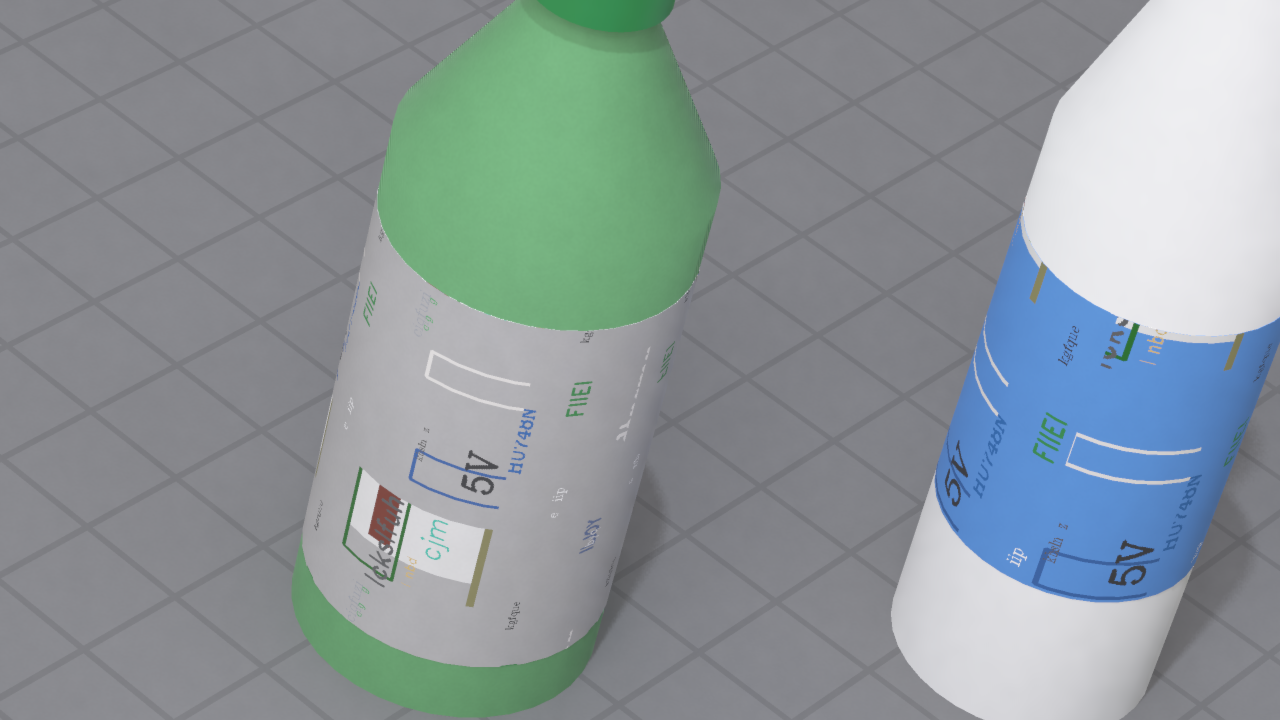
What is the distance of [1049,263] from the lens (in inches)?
38.29

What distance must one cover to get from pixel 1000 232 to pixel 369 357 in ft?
0.852

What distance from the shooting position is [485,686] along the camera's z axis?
3.275 ft

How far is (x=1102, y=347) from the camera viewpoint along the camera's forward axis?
971 millimetres

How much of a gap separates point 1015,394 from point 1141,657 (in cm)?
7.8

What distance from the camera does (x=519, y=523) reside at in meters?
0.969

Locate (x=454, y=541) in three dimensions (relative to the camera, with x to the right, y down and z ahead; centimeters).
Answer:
(-3.8, 3.7, 97.1)

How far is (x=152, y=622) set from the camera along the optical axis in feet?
3.299

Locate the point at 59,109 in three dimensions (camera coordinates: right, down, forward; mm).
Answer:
(-139, -60, 1134)

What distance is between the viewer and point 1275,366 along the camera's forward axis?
1.157 meters

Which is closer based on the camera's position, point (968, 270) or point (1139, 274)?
point (1139, 274)

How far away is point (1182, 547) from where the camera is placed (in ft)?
3.323

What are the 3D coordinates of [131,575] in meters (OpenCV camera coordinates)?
(-0.109, 0.046, 1.015)

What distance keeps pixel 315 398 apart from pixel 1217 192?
0.231 m

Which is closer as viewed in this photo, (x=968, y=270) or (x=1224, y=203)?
(x=1224, y=203)

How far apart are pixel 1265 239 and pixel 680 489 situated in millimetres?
176

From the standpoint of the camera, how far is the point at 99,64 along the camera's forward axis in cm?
115.1

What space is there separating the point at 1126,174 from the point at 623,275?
10.5 centimetres

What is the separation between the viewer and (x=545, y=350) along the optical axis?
939 mm

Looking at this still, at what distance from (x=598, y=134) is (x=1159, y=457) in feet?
0.487
